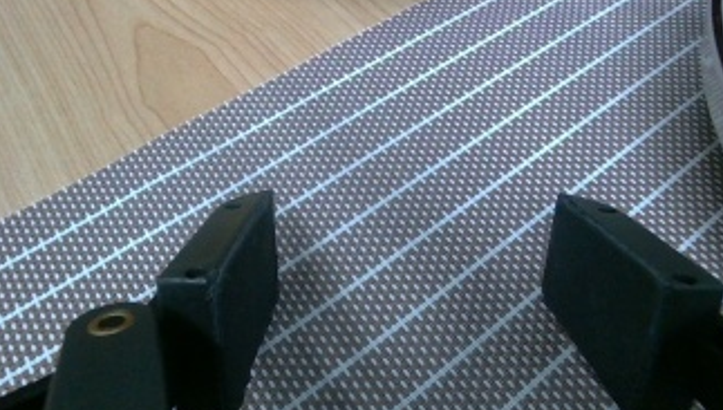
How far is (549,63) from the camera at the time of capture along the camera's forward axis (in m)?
0.14

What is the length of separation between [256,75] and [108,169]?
0.153 feet

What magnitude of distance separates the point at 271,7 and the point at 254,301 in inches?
4.24

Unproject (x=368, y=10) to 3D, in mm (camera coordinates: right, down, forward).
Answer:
(2, -61, 153)

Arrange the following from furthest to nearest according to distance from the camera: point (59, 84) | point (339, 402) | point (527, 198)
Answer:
point (59, 84)
point (527, 198)
point (339, 402)

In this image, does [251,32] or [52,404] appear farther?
[251,32]

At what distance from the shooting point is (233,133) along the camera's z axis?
5.05 inches

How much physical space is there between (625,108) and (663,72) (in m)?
0.02

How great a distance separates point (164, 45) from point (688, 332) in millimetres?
146

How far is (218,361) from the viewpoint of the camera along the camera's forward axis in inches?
2.61

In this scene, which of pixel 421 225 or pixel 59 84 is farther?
pixel 59 84

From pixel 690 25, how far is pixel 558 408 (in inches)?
4.95

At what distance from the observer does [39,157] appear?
12.5 cm

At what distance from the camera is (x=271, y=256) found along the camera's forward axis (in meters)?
0.09

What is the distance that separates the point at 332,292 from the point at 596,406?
0.06 meters

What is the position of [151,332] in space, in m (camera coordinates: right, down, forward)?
(-0.027, 0.016, 0.062)

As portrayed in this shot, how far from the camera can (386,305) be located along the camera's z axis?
0.10 metres

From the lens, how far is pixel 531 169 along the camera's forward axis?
0.399 feet

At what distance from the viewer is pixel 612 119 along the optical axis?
129mm

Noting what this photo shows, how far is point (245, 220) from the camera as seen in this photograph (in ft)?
0.27

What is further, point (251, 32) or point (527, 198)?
point (251, 32)

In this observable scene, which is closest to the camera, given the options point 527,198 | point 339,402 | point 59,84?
point 339,402

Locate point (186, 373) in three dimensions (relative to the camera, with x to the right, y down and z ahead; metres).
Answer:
(-0.024, 0.023, 0.067)
